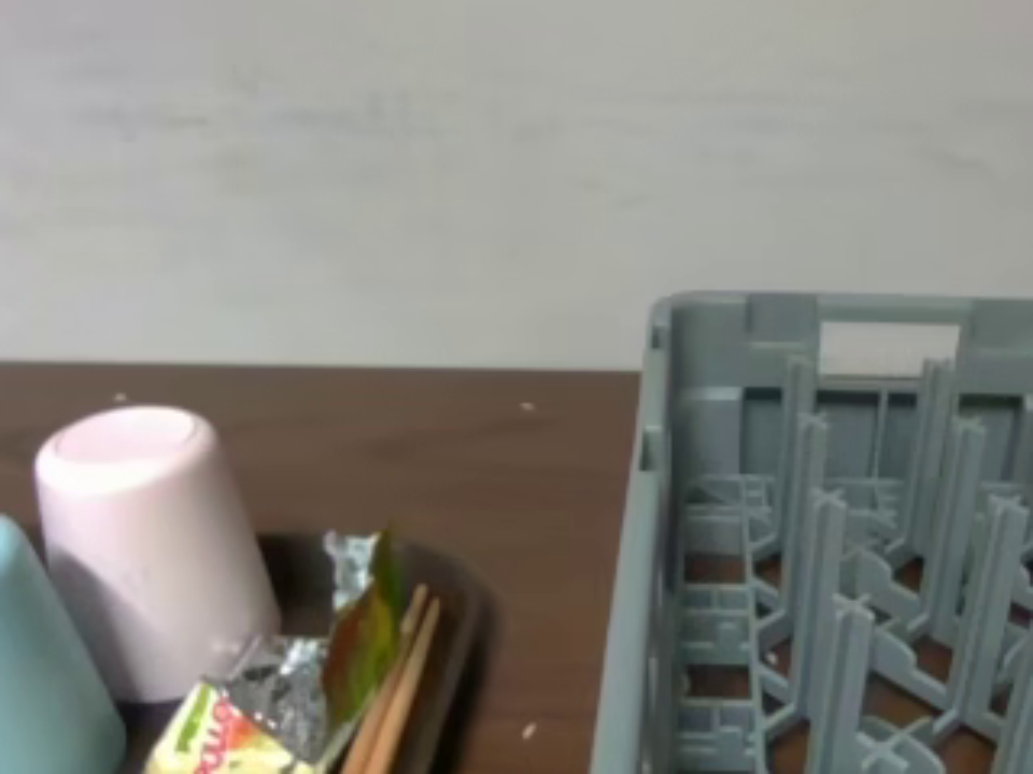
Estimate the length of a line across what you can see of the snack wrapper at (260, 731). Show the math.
Real size ≈ 4.7 cm
Endpoints: (191, 690), (327, 772)
Size in the image = √((327 - 191)² + (772 - 690)²) = 159 px
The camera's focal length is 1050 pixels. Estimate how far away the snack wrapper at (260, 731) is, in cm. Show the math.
Distance = focal length × real size / size in the image = 1050 × 4.7 / 159 = 31.0 cm
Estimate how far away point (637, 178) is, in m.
0.56
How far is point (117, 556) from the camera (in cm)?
33.1
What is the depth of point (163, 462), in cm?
33.4
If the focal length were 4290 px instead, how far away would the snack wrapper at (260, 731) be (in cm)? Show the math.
Distance = focal length × real size / size in the image = 4290 × 4.7 / 159 = 126.8 cm
